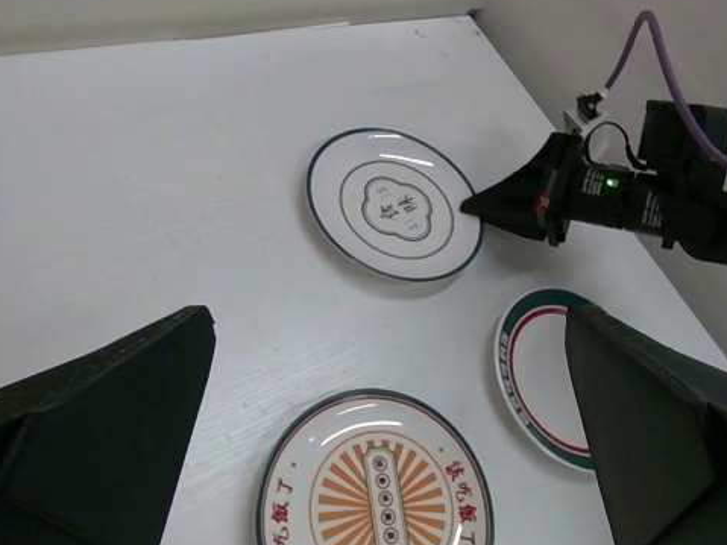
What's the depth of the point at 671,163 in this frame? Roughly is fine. about 19 in
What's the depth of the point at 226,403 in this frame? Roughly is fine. about 17 in
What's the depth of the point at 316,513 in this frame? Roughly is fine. about 17 in
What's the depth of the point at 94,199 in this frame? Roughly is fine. about 19 in
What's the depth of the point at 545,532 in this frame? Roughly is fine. about 19 in
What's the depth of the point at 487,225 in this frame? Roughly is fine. about 24 in
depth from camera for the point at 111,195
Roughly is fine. about 19 in
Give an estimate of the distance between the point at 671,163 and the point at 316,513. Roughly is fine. about 15 in
